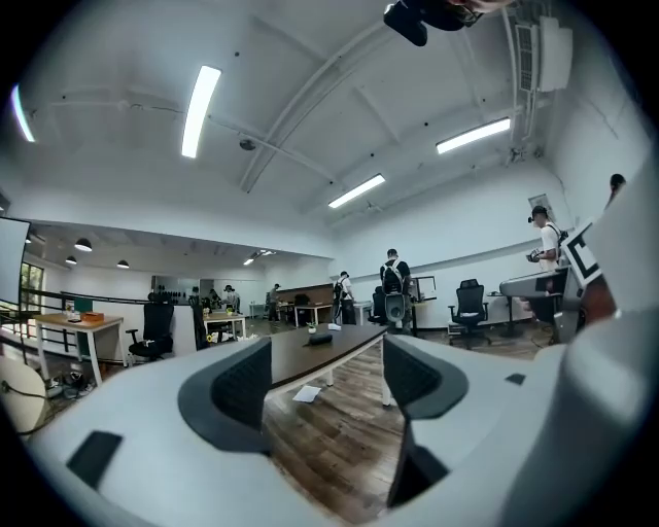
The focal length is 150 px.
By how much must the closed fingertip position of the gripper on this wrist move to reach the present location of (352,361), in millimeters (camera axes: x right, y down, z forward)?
(375, 1486, 2049)

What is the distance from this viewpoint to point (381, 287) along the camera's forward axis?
12.154 ft

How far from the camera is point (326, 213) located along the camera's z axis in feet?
14.287

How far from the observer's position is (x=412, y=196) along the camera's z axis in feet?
10.819

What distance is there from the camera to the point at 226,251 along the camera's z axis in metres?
4.885

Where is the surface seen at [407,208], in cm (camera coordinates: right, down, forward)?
(190.9, -131.5, 340.0)

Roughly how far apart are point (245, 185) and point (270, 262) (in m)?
3.685

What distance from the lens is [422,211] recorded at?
10.318 ft

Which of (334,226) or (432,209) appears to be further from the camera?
(334,226)

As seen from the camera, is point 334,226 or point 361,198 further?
point 334,226

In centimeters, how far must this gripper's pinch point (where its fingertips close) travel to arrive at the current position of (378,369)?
231.4

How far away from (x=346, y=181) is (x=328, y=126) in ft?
4.352

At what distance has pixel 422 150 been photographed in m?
2.226

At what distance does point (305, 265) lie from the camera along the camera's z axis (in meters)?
6.035

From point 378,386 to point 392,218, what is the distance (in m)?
3.508

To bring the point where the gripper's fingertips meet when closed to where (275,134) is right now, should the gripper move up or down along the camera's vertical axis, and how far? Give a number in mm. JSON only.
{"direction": "up", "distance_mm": 2113}

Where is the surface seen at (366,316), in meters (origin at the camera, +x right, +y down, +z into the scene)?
(1.065, 1.506, 4.154)

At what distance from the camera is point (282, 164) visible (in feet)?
8.630

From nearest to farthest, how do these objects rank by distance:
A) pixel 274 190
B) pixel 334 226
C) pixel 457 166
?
pixel 457 166
pixel 274 190
pixel 334 226

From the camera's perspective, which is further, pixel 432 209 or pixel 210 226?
pixel 432 209

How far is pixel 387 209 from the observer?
3749mm

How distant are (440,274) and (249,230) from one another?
13.675 feet

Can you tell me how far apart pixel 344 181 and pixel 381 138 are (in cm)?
121.0

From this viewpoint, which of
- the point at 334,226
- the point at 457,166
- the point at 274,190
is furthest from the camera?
the point at 334,226

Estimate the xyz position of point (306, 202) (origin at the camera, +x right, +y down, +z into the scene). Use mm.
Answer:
(-573, -1609, 3941)

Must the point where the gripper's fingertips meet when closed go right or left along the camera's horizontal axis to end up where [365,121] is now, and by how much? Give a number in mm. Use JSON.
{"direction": "right", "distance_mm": 560}

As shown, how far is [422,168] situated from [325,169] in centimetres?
200.6
